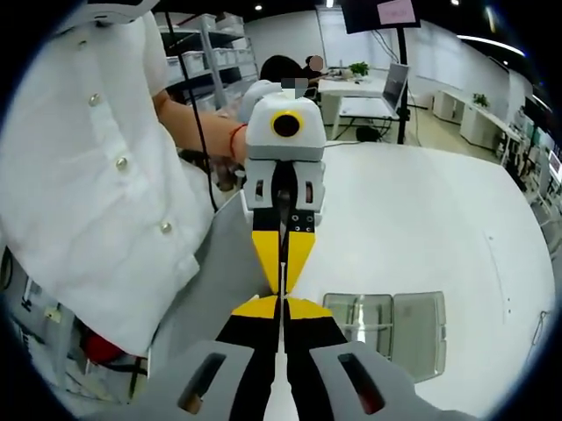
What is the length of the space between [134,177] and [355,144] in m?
0.730

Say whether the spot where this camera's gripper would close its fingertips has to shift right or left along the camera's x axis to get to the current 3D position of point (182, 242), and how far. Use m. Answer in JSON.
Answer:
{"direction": "left", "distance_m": 0.118}

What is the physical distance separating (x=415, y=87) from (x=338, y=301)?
520.9 centimetres

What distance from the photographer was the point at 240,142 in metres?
0.230

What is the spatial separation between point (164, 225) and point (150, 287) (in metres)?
0.070

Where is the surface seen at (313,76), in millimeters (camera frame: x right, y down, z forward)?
(540, -2371, 2518)

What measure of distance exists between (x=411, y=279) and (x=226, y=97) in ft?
7.847

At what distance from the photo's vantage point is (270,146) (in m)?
0.167

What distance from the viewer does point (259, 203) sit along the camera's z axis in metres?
0.158

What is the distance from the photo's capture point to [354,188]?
0.493m

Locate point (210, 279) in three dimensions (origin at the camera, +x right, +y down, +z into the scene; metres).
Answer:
(-0.109, 0.099, 0.258)

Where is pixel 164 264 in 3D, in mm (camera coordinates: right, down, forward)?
(-126, 54, 167)

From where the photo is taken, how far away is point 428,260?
0.981ft

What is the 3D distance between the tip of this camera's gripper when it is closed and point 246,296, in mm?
199

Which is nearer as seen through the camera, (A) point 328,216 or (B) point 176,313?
(B) point 176,313

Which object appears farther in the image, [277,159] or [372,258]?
[372,258]

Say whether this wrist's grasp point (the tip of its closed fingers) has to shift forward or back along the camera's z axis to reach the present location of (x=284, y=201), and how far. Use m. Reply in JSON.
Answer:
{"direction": "forward", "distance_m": 0.067}

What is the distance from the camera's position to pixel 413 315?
22.0 centimetres

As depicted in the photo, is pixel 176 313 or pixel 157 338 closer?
pixel 157 338

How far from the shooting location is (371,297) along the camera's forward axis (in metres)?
0.253

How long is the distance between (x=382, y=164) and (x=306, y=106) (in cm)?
52.7

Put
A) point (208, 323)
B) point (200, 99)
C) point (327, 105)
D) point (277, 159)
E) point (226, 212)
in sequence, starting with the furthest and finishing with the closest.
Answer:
point (327, 105) → point (200, 99) → point (226, 212) → point (208, 323) → point (277, 159)

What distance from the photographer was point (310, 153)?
17.3 cm

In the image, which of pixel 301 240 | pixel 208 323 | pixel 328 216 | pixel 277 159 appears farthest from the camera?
pixel 328 216

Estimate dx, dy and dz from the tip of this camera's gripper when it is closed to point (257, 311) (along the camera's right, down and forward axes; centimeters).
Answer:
(-1.6, -1.1, -3.9)

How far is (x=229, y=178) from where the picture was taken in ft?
3.460

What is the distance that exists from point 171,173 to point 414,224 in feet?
1.622
